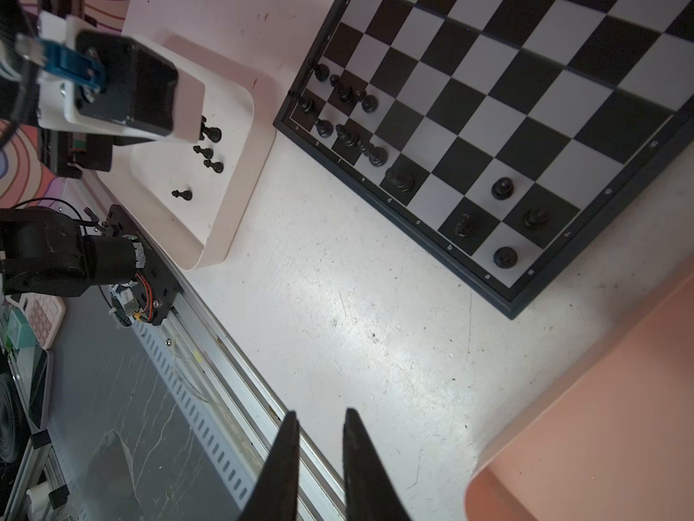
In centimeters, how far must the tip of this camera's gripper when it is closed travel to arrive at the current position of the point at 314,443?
21.8

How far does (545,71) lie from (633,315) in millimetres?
140

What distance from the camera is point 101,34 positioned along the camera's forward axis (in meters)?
0.106

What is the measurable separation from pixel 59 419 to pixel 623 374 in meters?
0.825

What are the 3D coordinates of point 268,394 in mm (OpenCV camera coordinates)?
(-84, 132, 301)

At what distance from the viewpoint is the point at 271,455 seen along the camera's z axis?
0.072m

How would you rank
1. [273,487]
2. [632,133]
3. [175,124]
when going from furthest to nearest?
1. [632,133]
2. [175,124]
3. [273,487]

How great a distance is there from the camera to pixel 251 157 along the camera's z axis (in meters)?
0.283

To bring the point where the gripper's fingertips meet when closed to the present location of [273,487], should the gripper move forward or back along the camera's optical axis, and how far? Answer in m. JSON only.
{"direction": "back", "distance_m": 0.032}

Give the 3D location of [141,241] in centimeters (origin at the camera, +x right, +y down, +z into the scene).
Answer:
(-29.5, -2.6, 38.9)

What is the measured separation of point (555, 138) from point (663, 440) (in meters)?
0.168

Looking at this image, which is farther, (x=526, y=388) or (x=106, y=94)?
(x=526, y=388)

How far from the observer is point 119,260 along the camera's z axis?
35.8 centimetres

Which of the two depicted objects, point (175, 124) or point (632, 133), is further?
point (632, 133)

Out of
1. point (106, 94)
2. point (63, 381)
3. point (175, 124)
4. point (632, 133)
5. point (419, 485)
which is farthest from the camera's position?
point (63, 381)

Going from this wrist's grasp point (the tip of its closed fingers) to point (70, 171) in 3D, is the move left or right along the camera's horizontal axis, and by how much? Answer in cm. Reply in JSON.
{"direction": "left", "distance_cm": 15.5}

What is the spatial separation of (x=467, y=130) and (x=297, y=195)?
0.156m

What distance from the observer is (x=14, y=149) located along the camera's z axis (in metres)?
0.449

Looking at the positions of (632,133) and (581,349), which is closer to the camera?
(632,133)

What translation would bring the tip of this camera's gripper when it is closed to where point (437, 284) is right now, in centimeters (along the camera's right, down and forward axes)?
(7.8, -3.3, 13.8)

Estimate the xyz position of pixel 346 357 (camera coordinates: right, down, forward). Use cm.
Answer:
(-0.2, 8.2, 26.4)

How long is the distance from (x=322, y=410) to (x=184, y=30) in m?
0.467

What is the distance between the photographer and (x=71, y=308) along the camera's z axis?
1.630ft

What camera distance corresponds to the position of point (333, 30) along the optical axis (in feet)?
0.811

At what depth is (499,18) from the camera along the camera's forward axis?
0.644 feet

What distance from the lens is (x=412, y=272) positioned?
0.240 meters

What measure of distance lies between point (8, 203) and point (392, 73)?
2.339ft
